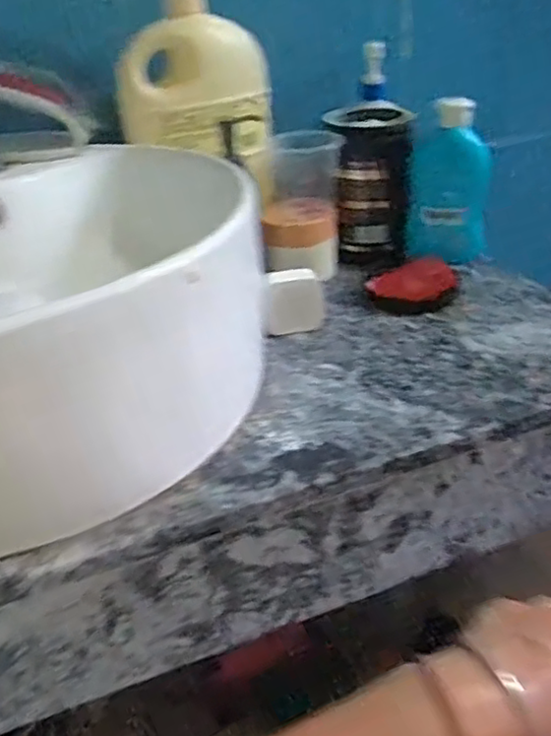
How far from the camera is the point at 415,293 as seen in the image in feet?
1.980

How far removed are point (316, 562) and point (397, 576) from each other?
82 millimetres

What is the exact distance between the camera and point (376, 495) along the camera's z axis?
17.37 inches

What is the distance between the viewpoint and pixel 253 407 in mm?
482

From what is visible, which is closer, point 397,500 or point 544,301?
point 397,500

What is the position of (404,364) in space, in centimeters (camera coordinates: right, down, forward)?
(10.4, -0.3, 52.4)

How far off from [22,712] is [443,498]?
0.316m

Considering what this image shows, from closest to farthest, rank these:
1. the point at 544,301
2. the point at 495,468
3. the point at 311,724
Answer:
1. the point at 311,724
2. the point at 495,468
3. the point at 544,301

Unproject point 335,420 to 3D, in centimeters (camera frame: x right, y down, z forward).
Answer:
(4.2, 3.7, 46.7)

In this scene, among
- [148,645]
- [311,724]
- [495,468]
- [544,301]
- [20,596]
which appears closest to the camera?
[311,724]

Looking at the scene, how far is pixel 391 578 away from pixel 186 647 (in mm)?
158

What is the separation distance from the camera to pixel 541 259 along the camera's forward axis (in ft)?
3.899

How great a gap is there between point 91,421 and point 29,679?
165mm

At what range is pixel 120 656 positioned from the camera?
424 millimetres

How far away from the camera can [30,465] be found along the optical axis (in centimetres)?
42.8

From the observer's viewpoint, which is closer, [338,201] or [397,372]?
[397,372]

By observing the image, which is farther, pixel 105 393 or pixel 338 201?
pixel 338 201

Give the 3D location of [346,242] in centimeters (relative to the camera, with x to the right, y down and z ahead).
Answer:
(7.3, -12.9, 66.8)

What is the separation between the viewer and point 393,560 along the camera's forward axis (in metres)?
0.483

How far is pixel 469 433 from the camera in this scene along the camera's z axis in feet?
1.472

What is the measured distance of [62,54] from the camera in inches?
25.35

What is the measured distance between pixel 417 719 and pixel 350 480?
0.146 m

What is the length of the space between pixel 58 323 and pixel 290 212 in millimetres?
293
